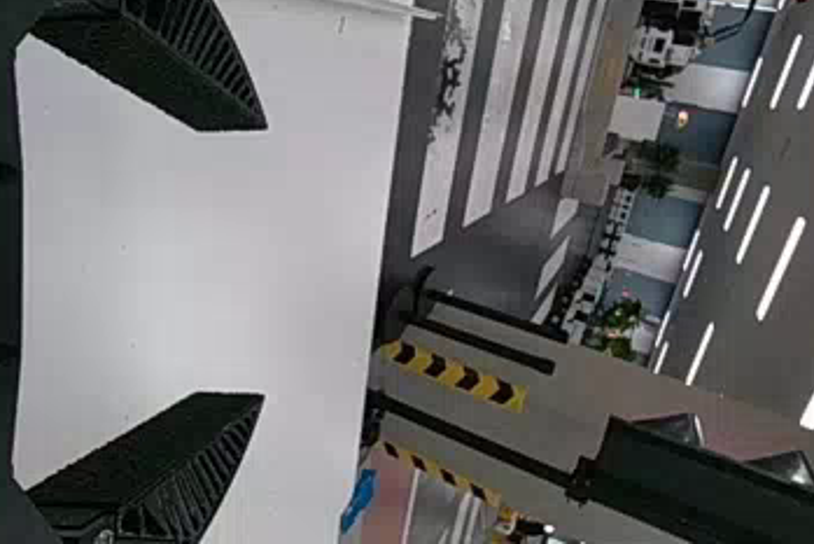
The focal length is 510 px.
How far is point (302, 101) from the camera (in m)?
0.476
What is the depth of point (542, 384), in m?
2.749
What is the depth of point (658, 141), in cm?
1387.5
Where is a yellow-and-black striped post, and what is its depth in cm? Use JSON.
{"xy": [416, 360], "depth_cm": 270.6}
